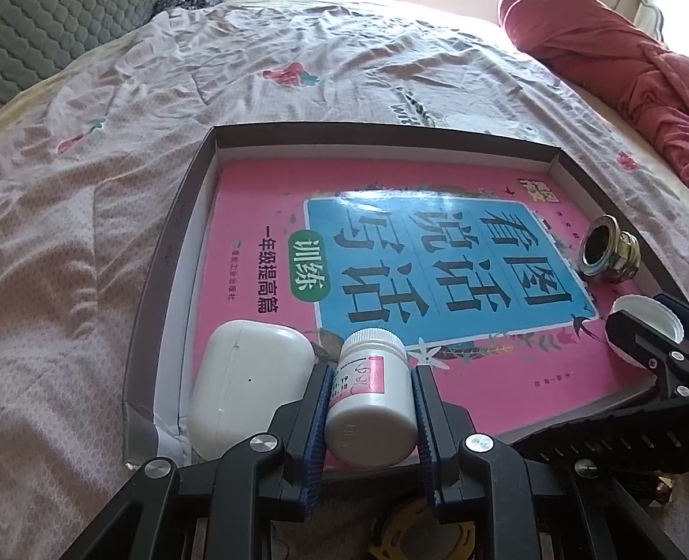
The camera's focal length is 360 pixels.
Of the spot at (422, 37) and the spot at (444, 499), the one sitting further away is the spot at (422, 37).
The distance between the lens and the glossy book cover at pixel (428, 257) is 7.7 in.
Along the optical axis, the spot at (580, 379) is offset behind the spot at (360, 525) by 1.5 in.
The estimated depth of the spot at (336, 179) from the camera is 9.5 in.
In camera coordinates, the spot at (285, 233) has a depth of 7.9 in.
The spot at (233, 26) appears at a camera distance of 21.2 in.
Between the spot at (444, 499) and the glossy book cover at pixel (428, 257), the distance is 5.9 in.
